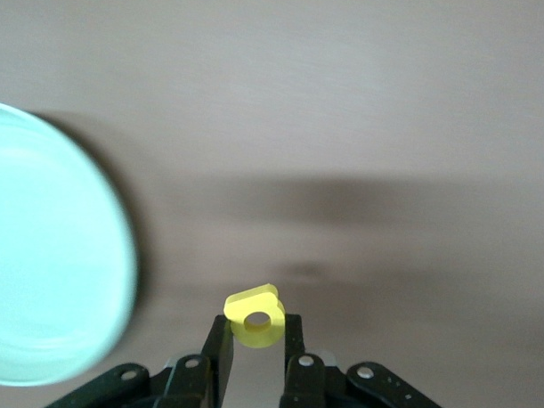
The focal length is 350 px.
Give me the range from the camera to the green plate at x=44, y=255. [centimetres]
24.6 cm.
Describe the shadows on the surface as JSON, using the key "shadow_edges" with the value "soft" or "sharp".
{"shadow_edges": "soft"}
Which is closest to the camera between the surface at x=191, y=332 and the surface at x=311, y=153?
The surface at x=311, y=153.
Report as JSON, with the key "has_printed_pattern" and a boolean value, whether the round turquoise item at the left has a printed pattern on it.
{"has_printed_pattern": false}
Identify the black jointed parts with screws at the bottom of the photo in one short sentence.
They are the fingers of a gripper.
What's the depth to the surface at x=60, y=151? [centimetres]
22.7 cm.
